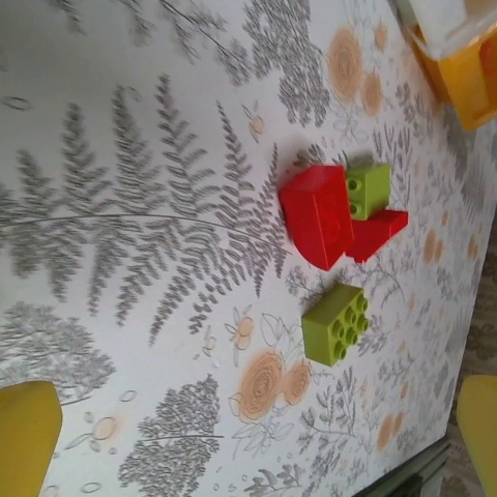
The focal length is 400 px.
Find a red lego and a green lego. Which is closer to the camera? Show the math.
Red lego: pixel (318, 215), depth ≈ 19.8 cm
Green lego: pixel (335, 324), depth ≈ 24.2 cm
Compare the depths: 19.8 < 24.2
Closer to the camera: red lego
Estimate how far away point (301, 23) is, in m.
0.203
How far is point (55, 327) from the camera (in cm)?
13.0
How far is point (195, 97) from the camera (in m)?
0.158
